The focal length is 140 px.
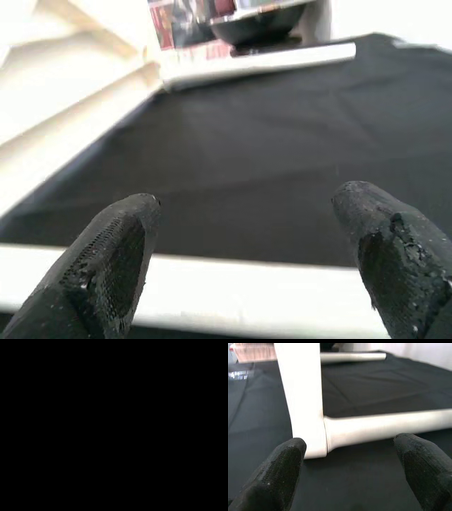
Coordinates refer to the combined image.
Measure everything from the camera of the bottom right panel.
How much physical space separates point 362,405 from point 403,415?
11.1cm

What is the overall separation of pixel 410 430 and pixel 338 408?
14.8 cm

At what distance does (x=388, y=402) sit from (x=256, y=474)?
12.57 inches

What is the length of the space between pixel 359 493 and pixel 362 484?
1.3 centimetres

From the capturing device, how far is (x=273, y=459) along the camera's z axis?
69 mm

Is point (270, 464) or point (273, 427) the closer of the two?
point (270, 464)

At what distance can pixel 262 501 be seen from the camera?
0.183 ft

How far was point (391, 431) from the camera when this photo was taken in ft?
0.695

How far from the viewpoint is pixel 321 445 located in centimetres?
18.8

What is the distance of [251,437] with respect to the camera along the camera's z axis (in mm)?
232

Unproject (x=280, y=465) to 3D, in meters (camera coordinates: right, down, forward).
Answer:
(-0.028, 0.018, 0.067)

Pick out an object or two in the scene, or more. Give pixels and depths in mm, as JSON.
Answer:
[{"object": "joint", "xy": [324, 436], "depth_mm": 187}]

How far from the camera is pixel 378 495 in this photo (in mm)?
165

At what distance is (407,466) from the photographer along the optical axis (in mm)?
80

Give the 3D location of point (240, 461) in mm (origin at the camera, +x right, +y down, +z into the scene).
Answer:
(-140, 46, 197)

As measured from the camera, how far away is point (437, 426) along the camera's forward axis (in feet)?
0.771

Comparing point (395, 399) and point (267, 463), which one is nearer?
point (267, 463)

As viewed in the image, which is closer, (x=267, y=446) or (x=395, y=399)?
(x=267, y=446)
